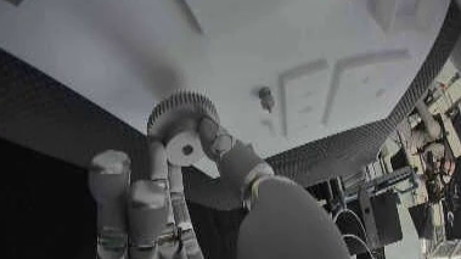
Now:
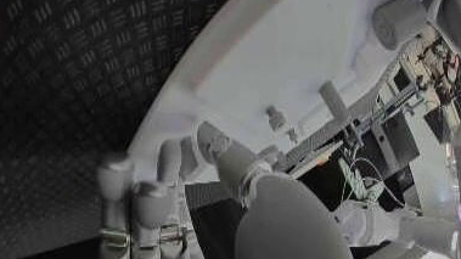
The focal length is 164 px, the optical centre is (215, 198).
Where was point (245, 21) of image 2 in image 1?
out of view
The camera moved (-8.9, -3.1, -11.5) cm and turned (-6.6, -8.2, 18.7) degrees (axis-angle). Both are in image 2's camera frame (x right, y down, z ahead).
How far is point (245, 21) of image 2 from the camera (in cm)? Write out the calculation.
Same point in image 1: out of view, so can't triangulate
Estimated depth ≈ 5.6 cm
